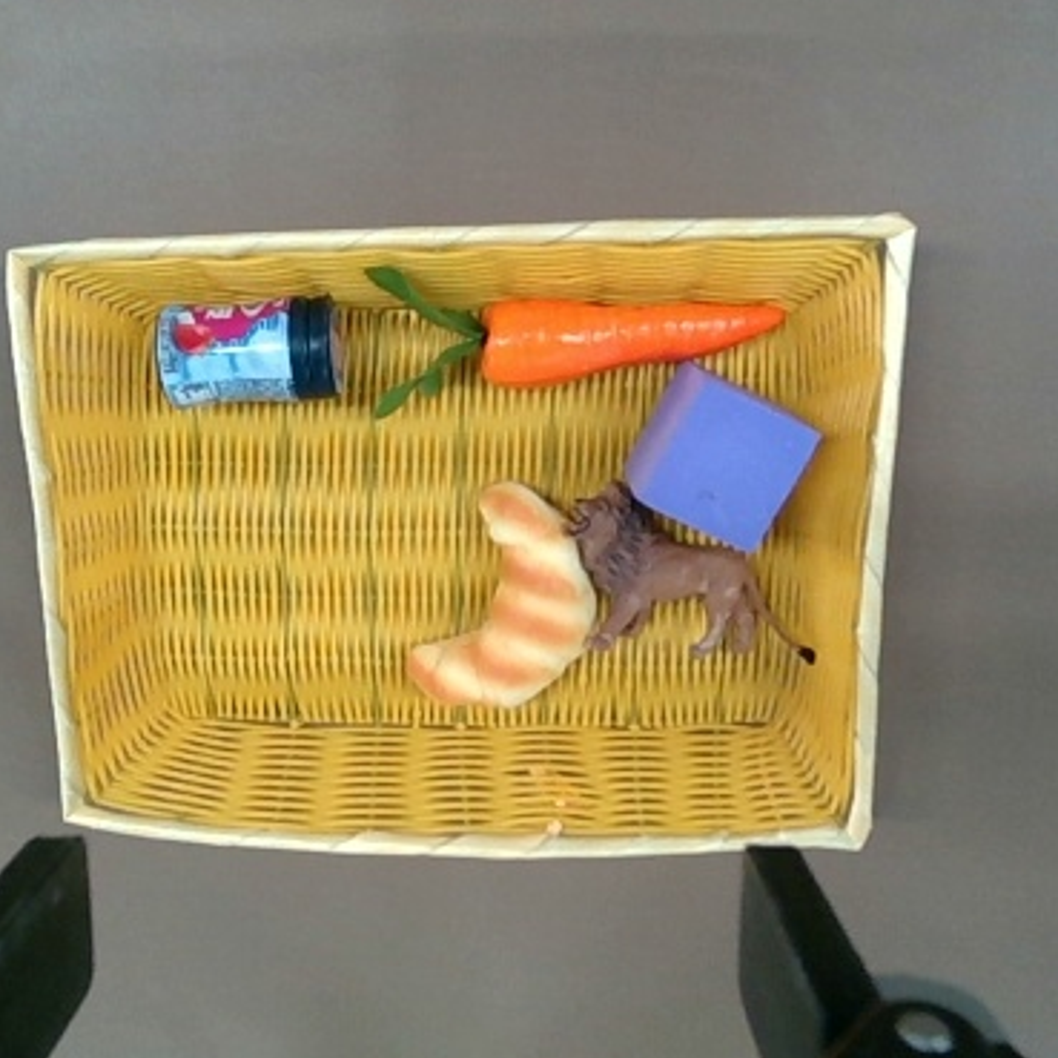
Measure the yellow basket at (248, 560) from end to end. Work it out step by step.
True span: about 38.1 cm
Edges: (40, 556), (883, 530)
Apparent span = sqrt((883 - 40)^2 + (556 - 530)^2) = 843 px
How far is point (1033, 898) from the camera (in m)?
0.582
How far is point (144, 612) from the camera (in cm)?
57.4
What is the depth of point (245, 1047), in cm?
62.4
